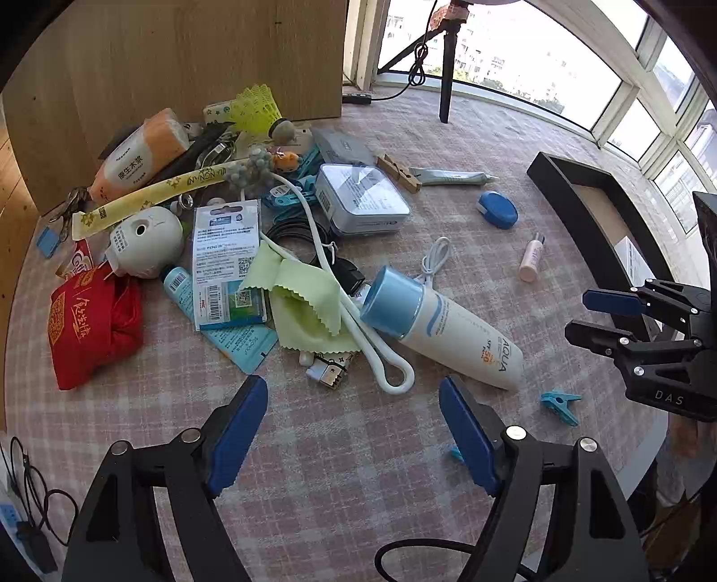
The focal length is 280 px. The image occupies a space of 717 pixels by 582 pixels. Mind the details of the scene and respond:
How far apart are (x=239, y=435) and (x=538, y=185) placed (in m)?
0.45

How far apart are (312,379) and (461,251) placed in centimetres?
17.6

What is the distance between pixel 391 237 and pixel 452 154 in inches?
7.40

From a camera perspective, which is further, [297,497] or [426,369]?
[426,369]

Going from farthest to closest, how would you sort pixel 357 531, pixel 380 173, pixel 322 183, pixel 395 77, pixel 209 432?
pixel 395 77 → pixel 380 173 → pixel 322 183 → pixel 357 531 → pixel 209 432

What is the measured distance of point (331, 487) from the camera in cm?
15.3

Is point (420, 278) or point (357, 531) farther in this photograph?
point (420, 278)

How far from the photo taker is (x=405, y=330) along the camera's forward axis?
0.17 meters

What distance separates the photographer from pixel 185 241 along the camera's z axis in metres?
0.21

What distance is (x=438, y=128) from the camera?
1.121 ft

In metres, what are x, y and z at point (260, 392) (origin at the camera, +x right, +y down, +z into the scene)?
(-0.038, 0.036, 0.104)

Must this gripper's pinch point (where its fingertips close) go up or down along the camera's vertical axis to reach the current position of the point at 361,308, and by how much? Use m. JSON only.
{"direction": "up", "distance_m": 0.032}

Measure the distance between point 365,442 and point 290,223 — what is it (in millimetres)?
179

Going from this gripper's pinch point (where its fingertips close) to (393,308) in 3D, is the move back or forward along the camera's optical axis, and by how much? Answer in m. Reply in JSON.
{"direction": "forward", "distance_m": 0.033}

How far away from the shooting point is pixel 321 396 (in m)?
0.18

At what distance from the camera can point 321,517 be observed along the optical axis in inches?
5.63

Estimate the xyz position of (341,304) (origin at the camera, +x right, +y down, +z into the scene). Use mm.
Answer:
(-9, 0, 180)

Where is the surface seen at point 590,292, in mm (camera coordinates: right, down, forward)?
(186, -9, 158)

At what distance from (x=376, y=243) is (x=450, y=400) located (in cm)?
16.3

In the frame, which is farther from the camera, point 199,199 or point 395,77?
point 395,77

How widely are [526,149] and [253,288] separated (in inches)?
19.76

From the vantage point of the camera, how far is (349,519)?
0.472 feet

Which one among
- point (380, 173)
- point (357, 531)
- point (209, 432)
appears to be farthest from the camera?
point (380, 173)

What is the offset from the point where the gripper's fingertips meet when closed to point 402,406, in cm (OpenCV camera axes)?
(3.4, 3.7, 5.0)

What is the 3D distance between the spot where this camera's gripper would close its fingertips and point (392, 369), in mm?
68

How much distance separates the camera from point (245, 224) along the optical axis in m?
0.20

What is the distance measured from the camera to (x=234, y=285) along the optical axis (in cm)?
18.5
